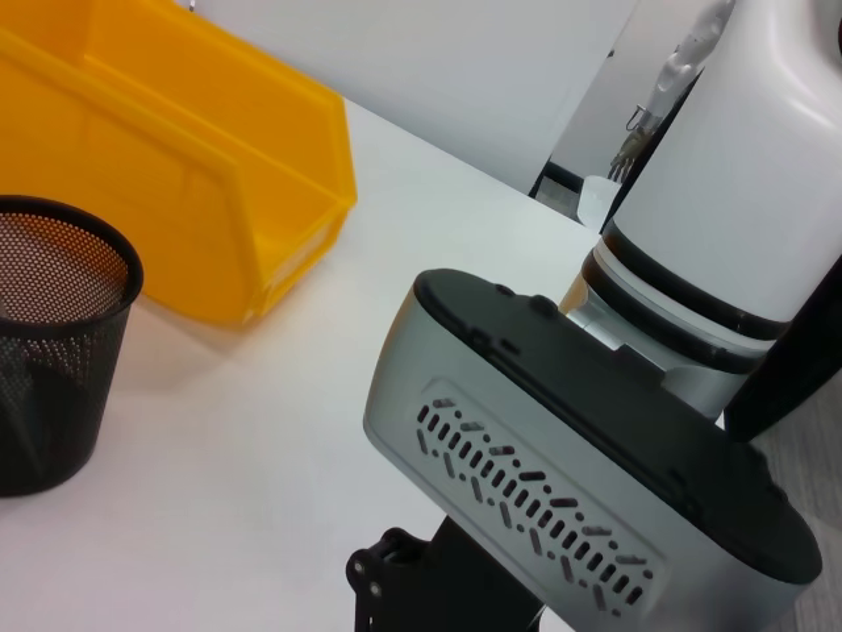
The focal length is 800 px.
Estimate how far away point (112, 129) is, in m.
0.414
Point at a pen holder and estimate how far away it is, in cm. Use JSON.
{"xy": [53, 341], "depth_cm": 29.8}
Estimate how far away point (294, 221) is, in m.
0.548
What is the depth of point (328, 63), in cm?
82.8
